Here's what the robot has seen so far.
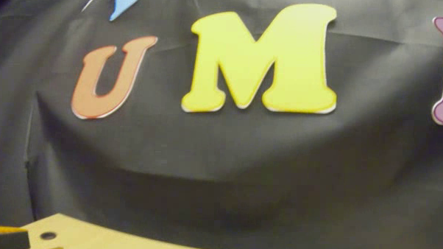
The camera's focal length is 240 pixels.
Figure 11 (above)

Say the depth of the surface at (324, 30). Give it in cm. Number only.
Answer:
47.1
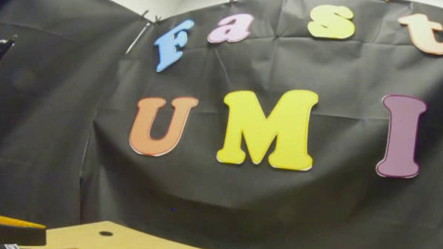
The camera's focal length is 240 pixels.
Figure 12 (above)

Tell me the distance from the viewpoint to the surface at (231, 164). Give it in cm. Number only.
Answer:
85.2
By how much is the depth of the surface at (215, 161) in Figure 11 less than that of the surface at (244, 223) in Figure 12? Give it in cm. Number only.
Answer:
23.0
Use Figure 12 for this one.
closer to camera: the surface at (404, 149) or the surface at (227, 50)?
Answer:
surface at (404, 149)
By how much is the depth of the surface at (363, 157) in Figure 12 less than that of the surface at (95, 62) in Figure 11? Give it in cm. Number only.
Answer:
14.0
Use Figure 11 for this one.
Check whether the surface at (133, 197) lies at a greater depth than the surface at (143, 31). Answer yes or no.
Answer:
No
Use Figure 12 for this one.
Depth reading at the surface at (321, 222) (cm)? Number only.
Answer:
65.0
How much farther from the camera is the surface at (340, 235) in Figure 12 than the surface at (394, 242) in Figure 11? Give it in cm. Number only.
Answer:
24.7
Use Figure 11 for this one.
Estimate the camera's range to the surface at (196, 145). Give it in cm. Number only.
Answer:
55.3
